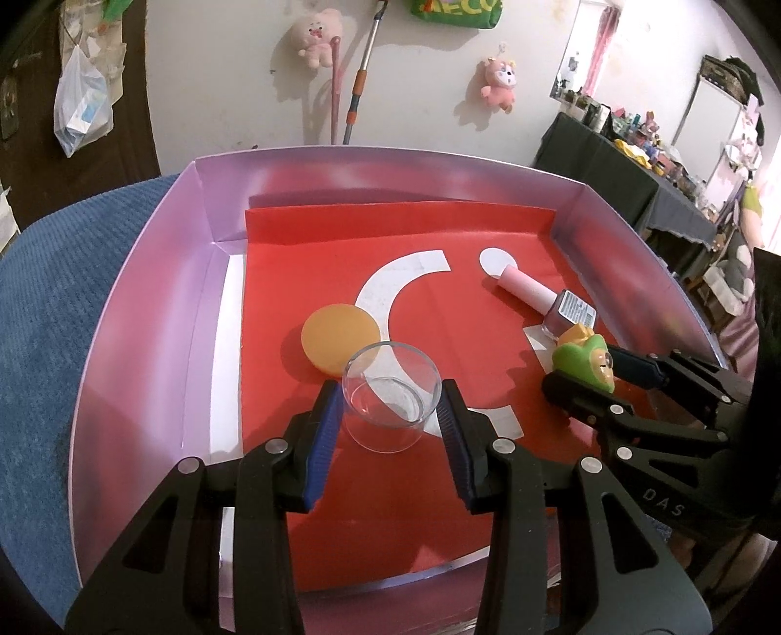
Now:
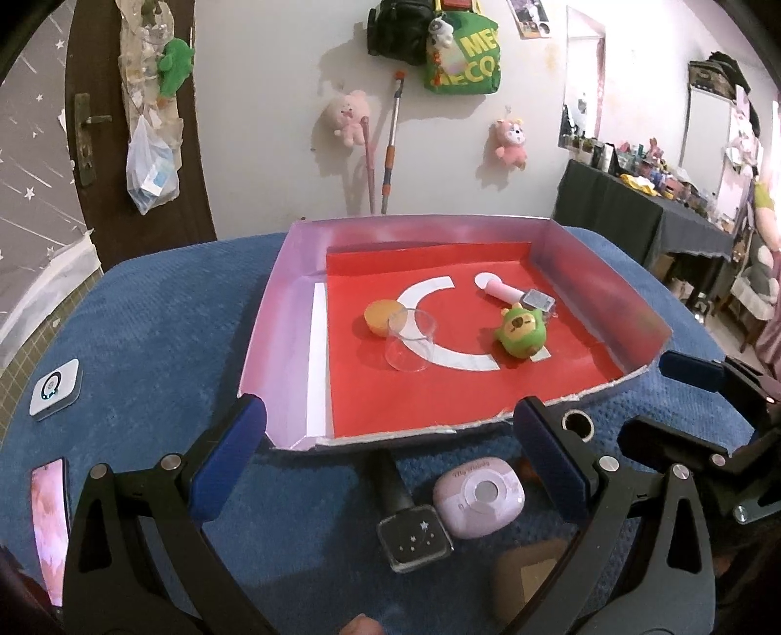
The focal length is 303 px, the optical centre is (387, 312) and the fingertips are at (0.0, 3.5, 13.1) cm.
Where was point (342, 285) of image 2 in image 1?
[272, 260]
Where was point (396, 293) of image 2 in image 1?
[359, 279]
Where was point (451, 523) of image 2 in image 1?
out of view
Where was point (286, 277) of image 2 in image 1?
[179, 245]
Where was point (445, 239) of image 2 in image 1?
[437, 192]
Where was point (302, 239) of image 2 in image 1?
[207, 183]
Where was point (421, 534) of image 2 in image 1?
out of view
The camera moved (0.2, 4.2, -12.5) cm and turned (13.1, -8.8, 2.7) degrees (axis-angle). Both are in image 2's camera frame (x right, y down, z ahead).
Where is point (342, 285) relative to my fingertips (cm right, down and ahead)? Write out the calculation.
Match in image 1: (272, 260)
Lens distortion: small
With the camera's turn undone = (272, 260) rotated by (-13.1, 8.8, -2.7) degrees = (323, 335)
Parallax in y = 335 - 285 = 50 px
Pixels from centre = 335 - 312 = 23 px
Depth = (focal length * move down - pixels from centre * move ahead) / parallax = (303 * 4.2 - 23 * (-12.5)) / 50 = (1272.6 - (-287.5)) / 50 = 1560.1 / 50 = 31.2 cm
Right of the camera = (x - centre x) * depth / focal length = (342 - 387) * 31.2 / 303 = -4.6 cm
Down from the camera = (y - centre y) * depth / focal length = (285 - 312) * 31.2 / 303 = -2.8 cm
Offset = (right, down, depth) - fingertips = (-4.6, -2.8, 31.2) - (0.0, 3.5, 13.1) = (-4.6, -6.3, 18.1) cm
If I closed now, would that point be between the fingertips? no
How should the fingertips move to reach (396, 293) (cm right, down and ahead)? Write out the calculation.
Match in image 1: (359, 279)
Lens distortion: small
With the camera's turn undone = (359, 279) rotated by (-13.1, 8.8, -2.7) degrees = (406, 349)
Parallax in y = 349 - 293 = 56 px
Pixels from centre = 349 - 312 = 37 px
Depth = (focal length * move down - pixels from centre * move ahead) / parallax = (303 * 4.2 - 37 * (-12.5)) / 56 = (1272.6 - (-462.5)) / 56 = 1735.1 / 56 = 31.0 cm
Right of the camera = (x - centre x) * depth / focal length = (396 - 387) * 31.0 / 303 = 0.9 cm
Down from the camera = (y - centre y) * depth / focal length = (293 - 312) * 31.0 / 303 = -1.9 cm
Offset = (right, down, depth) - fingertips = (0.9, -1.9, 31.0) - (0.0, 3.5, 13.1) = (0.9, -5.4, 17.9) cm
If I closed now, would that point be between the fingertips? no
